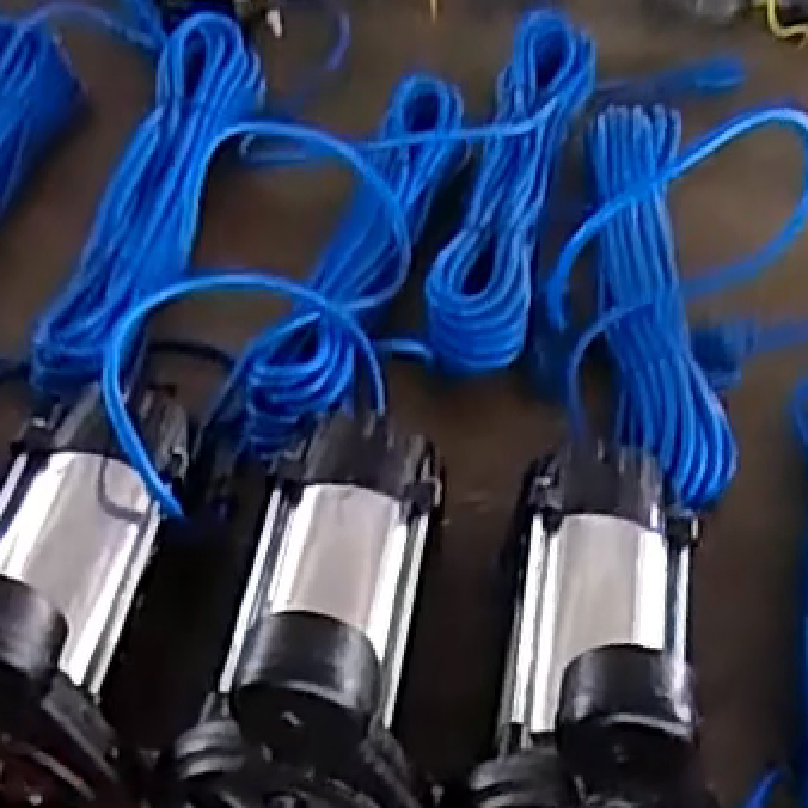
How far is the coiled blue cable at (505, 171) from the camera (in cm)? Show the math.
Edges: (556, 10), (457, 376)
True size ≈ 25.3 cm
Size in pixels = √((556 − 457)² + (376 − 10)²) = 379 px
Focal length ≈ 1360 px
Depth = focal length × true size / size in pixels = 1360 × 25.3 / 379 = 90.8 cm
